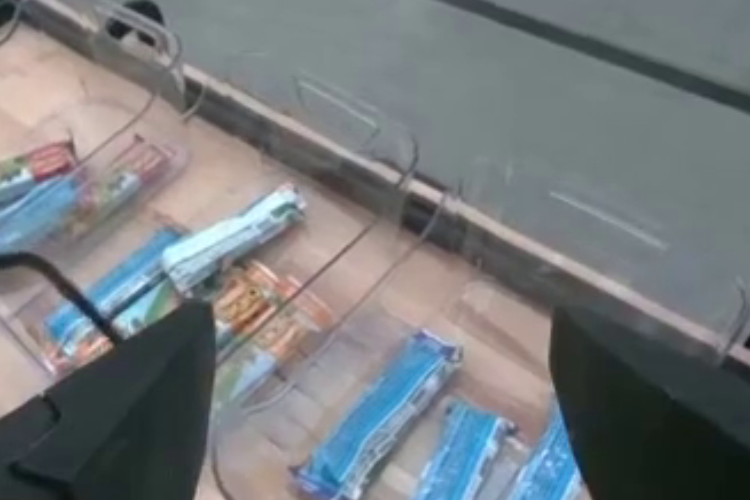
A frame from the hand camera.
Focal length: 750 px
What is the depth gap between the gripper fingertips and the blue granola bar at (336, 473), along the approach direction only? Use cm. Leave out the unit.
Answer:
24.2
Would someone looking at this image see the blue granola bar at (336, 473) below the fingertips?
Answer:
yes
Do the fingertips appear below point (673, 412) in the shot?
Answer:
no
